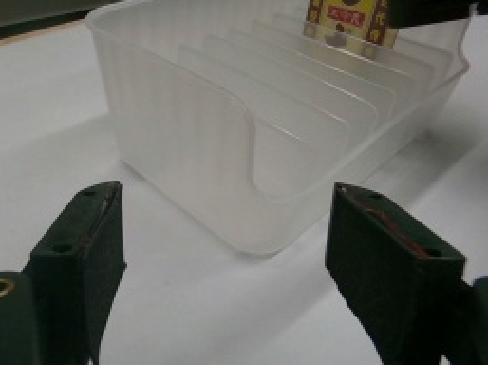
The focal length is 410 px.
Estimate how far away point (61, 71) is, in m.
0.371
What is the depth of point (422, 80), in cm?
25.1
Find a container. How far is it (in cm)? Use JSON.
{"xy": [316, 130], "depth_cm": 21.0}
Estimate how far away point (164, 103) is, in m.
0.193
